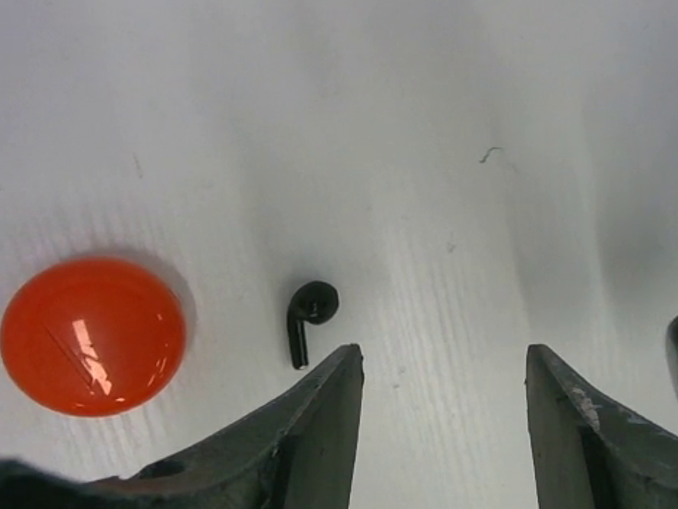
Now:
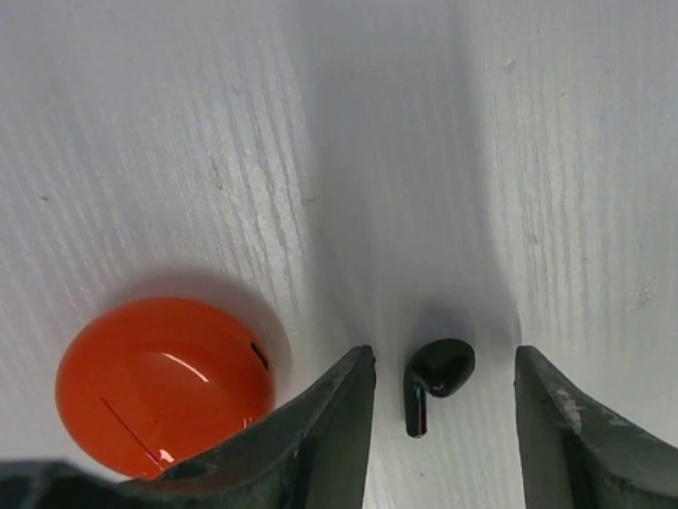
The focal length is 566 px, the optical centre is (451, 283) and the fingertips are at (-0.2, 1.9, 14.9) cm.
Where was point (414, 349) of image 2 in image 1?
[293, 291]
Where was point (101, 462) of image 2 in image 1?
[38, 394]
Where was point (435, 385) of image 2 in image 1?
[310, 314]
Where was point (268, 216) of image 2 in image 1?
[175, 196]
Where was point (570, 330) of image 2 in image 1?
[404, 271]
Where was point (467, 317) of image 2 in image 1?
[329, 264]
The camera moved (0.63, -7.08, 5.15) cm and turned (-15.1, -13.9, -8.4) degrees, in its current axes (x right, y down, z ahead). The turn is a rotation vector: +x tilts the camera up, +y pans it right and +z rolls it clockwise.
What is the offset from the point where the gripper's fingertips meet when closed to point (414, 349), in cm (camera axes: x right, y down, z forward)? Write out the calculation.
Same point in image 1: (293, 291)
Lens distortion: small
Without the rotation = (293, 291) rotated by (15.1, 13.9, 8.4) degrees = (443, 128)
Disparity in y = 128 - 349 = -221 px
Pixels from centre = 128 - 283 = -155 px
Depth = (focal length · move down - pixels from centre · move ahead) / disparity = (566 · (-7.08) - (-155) · 5.15) / (-221) = (-4007.28 - (-798.25)) / (-221) = -3209.03 / (-221) = 14.5 cm
Right of the camera = (x - centre x) · depth / focal length = (414 - 451) · 14.5 / 566 = -0.9 cm
Down from the camera = (y - centre y) · depth / focal length = (349 - 283) · 14.5 / 566 = 1.7 cm
Offset = (right, down, depth) - fingertips = (-0.9, 1.7, 14.5) - (-0.2, 1.9, 14.9) = (-0.7, -0.2, -0.4) cm
Between the fingers? yes
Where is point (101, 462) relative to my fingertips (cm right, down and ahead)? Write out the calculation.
Same point in image 1: (38, 394)
Lens distortion: small
Without the rotation = (38, 394) rotated by (15.1, 13.9, 8.4) degrees = (221, 195)
Disparity in y = 195 - 462 = -267 px
Pixels from centre = 195 - 283 = -88 px
Depth = (focal length · move down - pixels from centre · move ahead) / disparity = (566 · (-7.08) - (-88) · 5.15) / (-267) = (-4007.28 - (-453.2)) / (-267) = -3554.08 / (-267) = 13.3 cm
Right of the camera = (x - centre x) · depth / focal length = (101 - 451) · 13.3 / 566 = -8.2 cm
Down from the camera = (y - centre y) · depth / focal length = (462 - 283) · 13.3 / 566 = 4.2 cm
Offset = (right, down, depth) - fingertips = (-8.2, 4.2, 13.3) - (-0.2, 1.9, 14.9) = (-8.0, 2.3, -1.6) cm
Between the fingers? no
